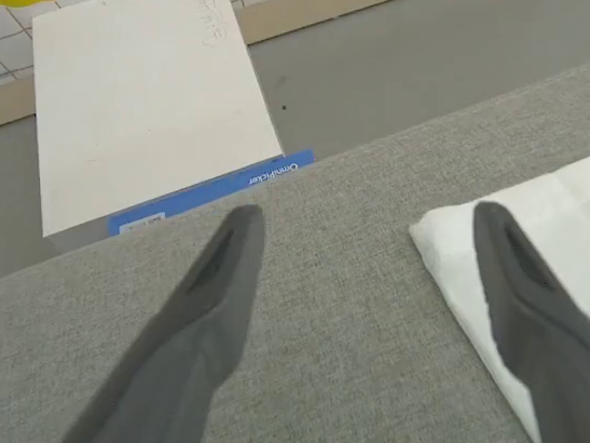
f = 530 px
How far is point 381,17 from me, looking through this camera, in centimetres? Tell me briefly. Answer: 73 centimetres from the camera.
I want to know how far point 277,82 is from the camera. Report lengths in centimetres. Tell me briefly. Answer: Roughly 71 centimetres.
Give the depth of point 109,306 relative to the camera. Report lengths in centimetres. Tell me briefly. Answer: It's about 22 centimetres away.
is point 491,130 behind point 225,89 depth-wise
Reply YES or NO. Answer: NO
